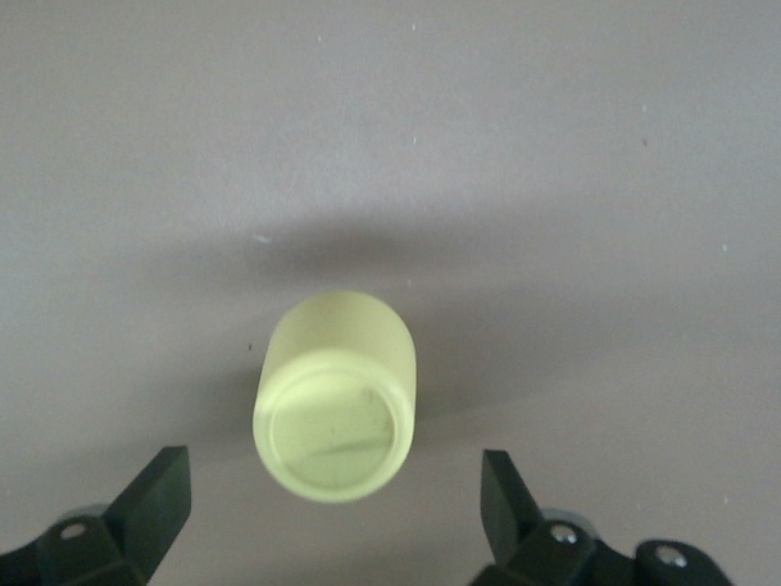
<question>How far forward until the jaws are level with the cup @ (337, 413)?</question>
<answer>About 0.9 centimeters</answer>
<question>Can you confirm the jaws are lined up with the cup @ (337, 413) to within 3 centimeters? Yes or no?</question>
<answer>Yes</answer>
